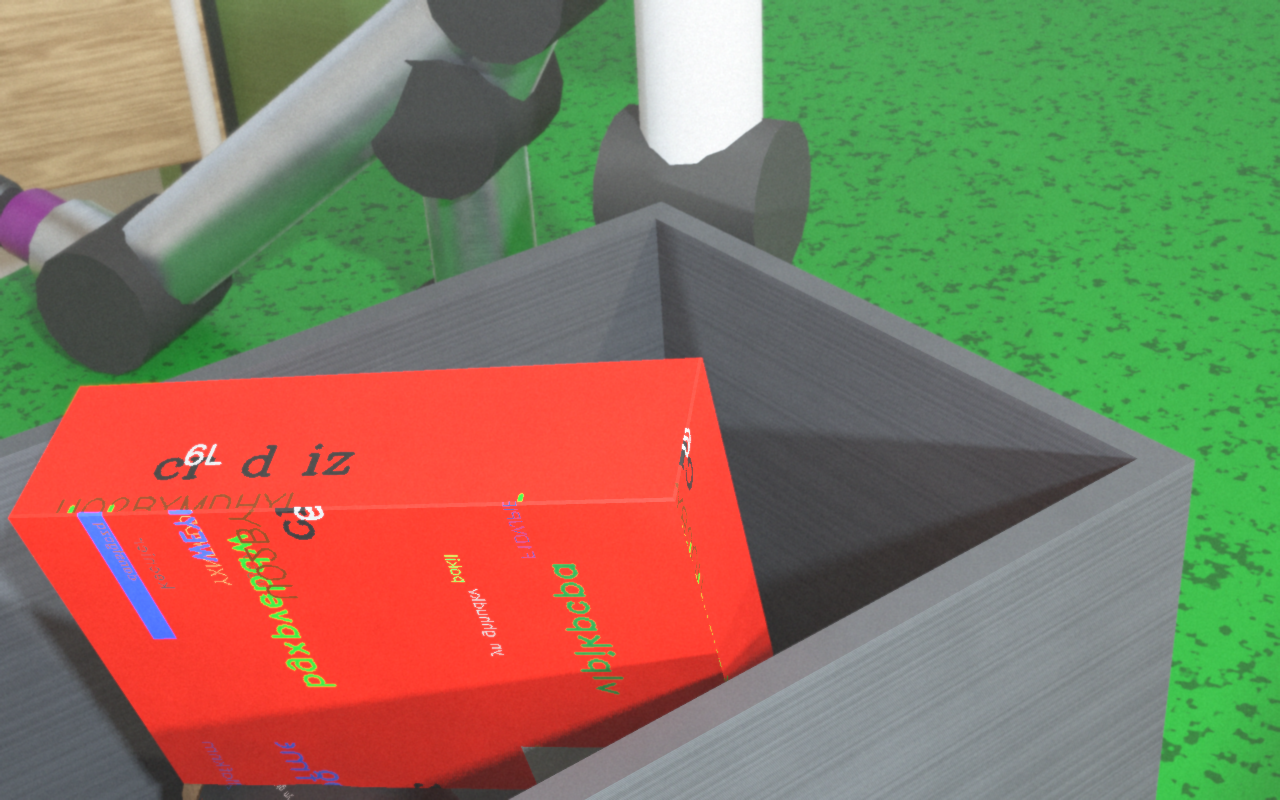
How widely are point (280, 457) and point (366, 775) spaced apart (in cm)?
13.9

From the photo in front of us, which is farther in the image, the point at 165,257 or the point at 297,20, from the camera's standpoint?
the point at 297,20

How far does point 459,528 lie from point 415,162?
1.906 ft

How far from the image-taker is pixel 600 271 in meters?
0.774

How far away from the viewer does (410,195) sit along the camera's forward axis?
1.383 metres

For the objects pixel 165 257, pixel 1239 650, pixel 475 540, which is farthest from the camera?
pixel 165 257

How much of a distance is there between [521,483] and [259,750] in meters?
0.176

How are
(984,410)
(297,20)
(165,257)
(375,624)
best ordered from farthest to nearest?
1. (297,20)
2. (165,257)
3. (984,410)
4. (375,624)

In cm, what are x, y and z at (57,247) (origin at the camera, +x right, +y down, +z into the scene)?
(-38.9, -10.2, 115.4)

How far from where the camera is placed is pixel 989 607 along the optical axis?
0.542 metres

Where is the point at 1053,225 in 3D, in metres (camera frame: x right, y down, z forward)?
(0.301, -0.127, 1.258)

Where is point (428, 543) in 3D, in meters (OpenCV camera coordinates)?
(-0.062, 0.042, 0.507)

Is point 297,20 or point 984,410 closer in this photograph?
point 984,410

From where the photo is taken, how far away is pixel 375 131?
1044 millimetres

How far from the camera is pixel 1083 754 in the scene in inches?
24.15

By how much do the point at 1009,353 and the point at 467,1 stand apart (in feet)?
1.330

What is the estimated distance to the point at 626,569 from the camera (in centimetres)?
50.2

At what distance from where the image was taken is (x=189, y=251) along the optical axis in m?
1.103

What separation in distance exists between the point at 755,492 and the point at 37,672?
31.8 centimetres

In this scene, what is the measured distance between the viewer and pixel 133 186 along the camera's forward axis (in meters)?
3.061

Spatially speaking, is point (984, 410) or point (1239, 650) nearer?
point (984, 410)

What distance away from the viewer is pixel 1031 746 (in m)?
0.590

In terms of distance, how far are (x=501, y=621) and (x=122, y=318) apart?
2.188 feet
